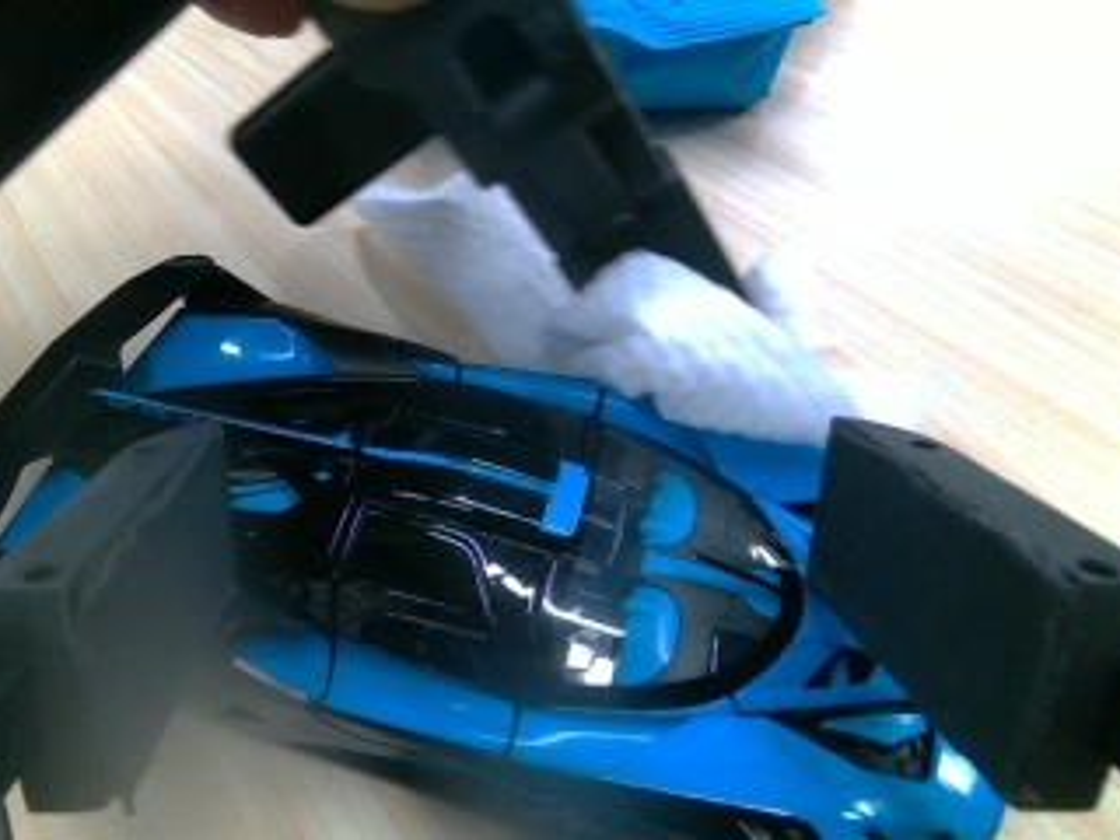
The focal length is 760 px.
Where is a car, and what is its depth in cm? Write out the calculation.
Location: (523, 607)
Edges: (434, 764), (555, 377)
Size in pixels = sqrt((555 - 434)^2 + (764 - 377)^2) = 405 px
Physical size: about 5.2 cm
Distance from the camera = focal length * physical size / size in pixels = 760 * 5.2 / 405 = 9.8 cm
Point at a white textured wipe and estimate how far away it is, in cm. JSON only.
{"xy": [656, 334], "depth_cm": 10.2}
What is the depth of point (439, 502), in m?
0.088
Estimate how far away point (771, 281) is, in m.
0.119
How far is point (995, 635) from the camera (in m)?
0.062
